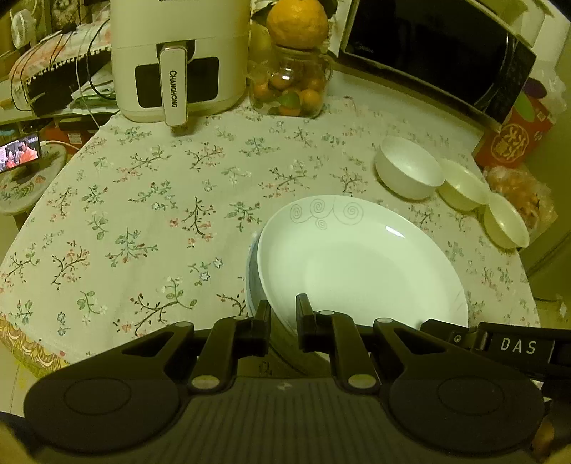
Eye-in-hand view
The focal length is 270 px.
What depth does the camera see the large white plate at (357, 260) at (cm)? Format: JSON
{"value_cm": 22.1}

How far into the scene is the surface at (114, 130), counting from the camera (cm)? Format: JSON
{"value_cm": 34.7}

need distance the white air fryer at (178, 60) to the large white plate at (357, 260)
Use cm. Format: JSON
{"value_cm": 30.9}

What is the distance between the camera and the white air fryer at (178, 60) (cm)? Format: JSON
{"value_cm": 25.2}

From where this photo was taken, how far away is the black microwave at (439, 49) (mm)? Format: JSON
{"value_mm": 363}

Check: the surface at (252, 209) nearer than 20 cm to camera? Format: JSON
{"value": false}

